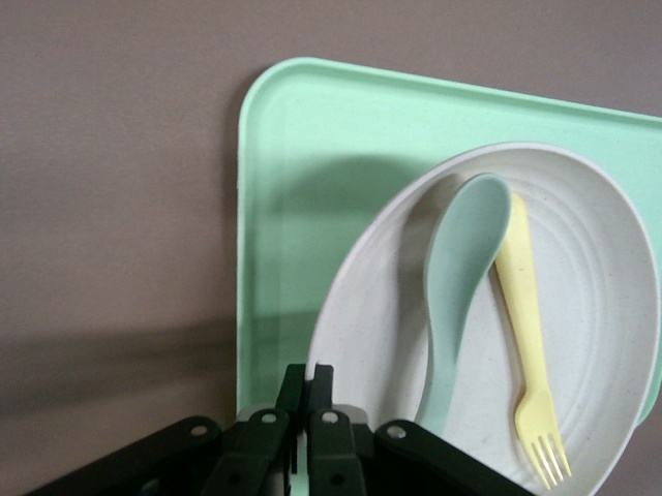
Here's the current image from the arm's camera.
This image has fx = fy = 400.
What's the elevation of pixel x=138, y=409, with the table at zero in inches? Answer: 0.0 inches
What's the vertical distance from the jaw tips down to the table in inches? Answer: 2.4 inches
